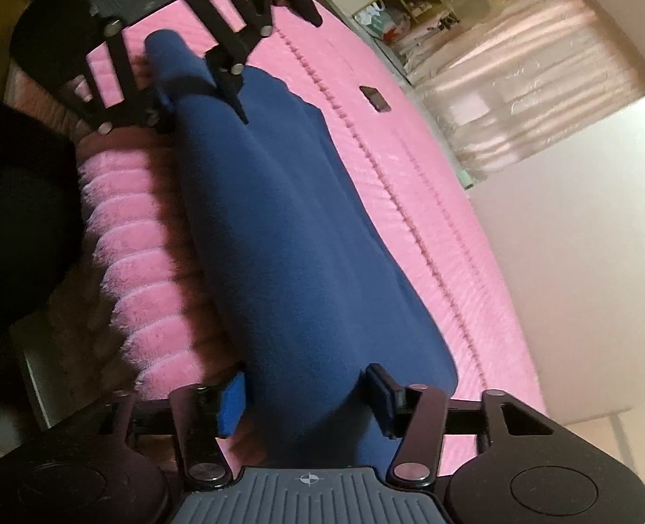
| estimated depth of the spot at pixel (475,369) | 50.6 centimetres |
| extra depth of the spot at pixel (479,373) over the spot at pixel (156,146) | 35.4 centimetres |
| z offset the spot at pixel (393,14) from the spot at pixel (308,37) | 135.2 centimetres |
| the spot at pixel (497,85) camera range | 186.4 centimetres |
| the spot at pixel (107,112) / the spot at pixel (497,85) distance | 238.9 centimetres |
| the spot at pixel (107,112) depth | 14.0 centimetres |
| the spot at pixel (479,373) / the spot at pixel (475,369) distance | 3.3 centimetres |
